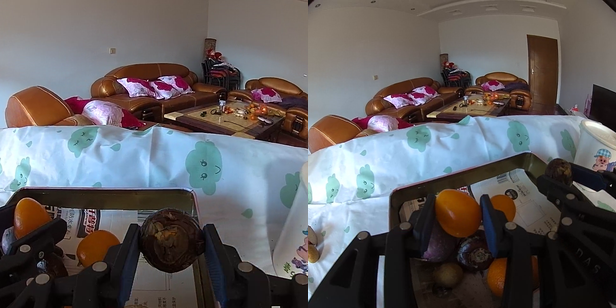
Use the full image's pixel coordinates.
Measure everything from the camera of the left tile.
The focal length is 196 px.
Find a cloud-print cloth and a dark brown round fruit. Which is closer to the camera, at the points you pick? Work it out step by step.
Cloud-print cloth: pixel (136, 157), depth ≈ 23.9 cm
Dark brown round fruit: pixel (172, 241), depth ≈ 9.9 cm
Depths: 9.9 < 23.9
Closer: dark brown round fruit
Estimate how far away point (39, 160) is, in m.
0.256
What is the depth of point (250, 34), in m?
3.020
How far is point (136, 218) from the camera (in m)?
0.202
